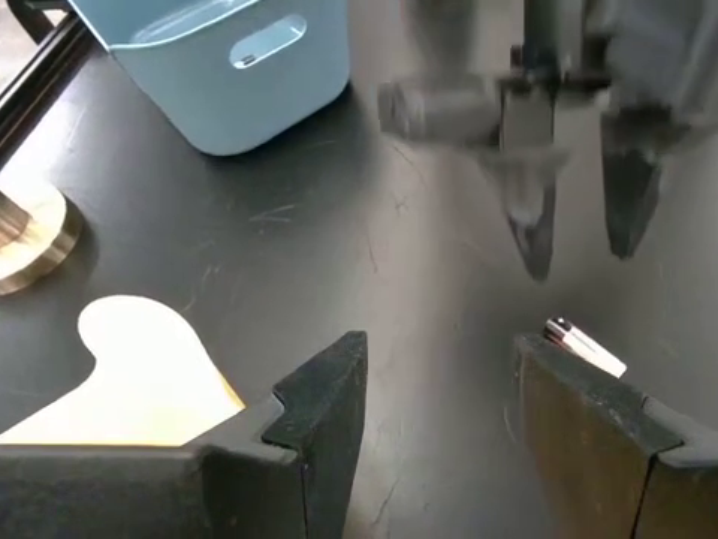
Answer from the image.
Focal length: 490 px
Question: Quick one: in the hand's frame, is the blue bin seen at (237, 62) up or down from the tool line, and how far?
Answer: 8.3 centimetres up

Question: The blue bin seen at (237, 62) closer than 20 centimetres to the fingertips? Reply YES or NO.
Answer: NO

